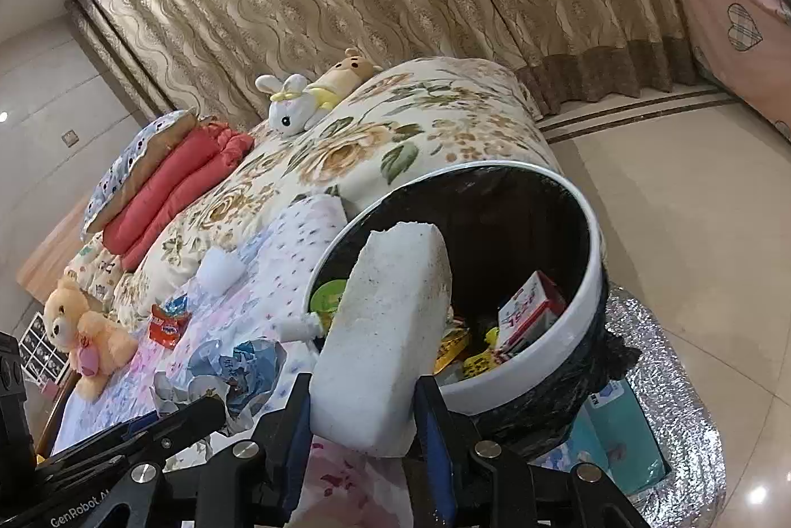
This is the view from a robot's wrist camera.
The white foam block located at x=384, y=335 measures 4.2 centimetres across.
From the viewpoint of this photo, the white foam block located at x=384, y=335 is 11.6 centimetres away.
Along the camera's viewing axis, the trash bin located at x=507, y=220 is 26.4 centimetres out.
